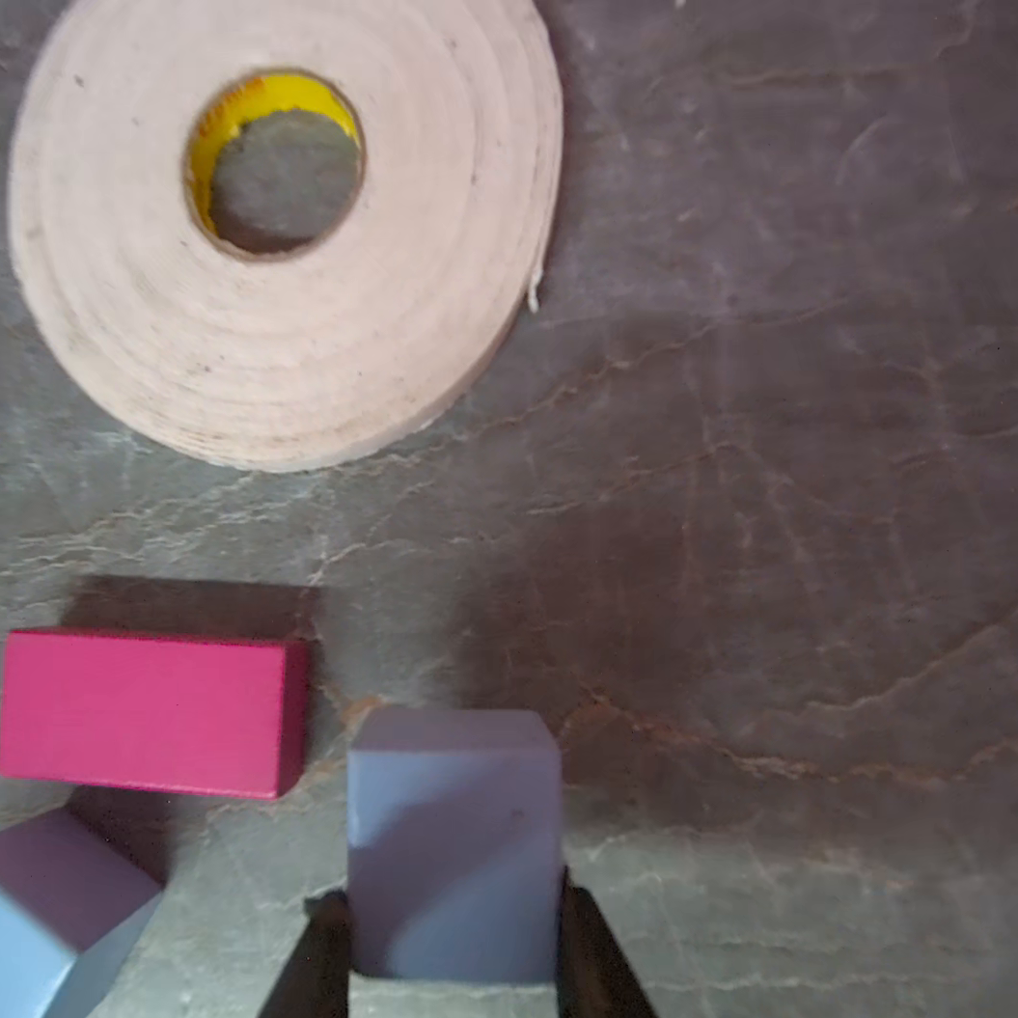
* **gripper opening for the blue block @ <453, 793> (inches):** 1
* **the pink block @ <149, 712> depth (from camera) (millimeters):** 130
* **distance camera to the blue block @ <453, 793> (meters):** 0.09
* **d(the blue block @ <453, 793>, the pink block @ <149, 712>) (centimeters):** 7
